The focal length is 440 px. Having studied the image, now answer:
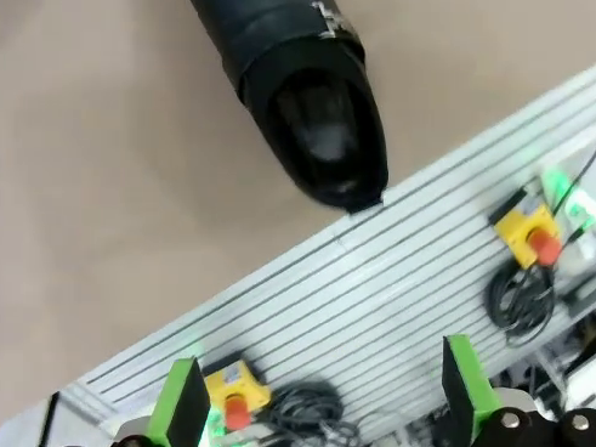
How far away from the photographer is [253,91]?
23.0cm

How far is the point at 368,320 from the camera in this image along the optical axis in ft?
2.168

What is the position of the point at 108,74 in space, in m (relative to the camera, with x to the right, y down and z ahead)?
(-0.139, -0.109, 0.290)

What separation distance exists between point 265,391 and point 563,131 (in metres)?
0.589

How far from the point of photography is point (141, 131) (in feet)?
1.039

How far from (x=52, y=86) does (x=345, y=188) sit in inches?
9.00

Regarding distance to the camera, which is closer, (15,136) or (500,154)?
(15,136)

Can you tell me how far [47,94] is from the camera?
0.286 meters

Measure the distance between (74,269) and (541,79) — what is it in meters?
0.462

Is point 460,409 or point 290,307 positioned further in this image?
point 290,307

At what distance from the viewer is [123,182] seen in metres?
0.335

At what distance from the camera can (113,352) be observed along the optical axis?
422 mm

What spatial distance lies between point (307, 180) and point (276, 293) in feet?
1.178

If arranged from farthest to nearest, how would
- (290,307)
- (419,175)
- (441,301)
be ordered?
(441,301)
(290,307)
(419,175)

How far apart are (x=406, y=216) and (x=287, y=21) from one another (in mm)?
394

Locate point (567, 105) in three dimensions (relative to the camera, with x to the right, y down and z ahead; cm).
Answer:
(37.3, -16.8, 51.9)

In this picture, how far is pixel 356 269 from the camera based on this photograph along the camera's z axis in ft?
1.977

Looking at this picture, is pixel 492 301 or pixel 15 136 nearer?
pixel 15 136

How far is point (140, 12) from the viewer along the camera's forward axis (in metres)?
0.273

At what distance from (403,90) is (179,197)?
201 mm

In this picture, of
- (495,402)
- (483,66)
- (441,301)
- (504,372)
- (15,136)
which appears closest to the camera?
(495,402)

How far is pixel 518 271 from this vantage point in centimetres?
64.0

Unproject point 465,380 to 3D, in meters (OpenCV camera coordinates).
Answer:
(0.046, 0.043, 0.110)
